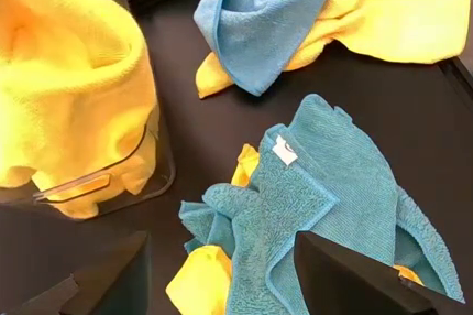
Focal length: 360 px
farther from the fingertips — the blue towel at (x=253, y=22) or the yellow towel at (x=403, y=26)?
yellow towel
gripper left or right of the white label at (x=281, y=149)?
left
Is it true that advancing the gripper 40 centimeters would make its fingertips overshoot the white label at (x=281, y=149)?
Yes.
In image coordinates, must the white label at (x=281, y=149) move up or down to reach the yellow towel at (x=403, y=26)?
up
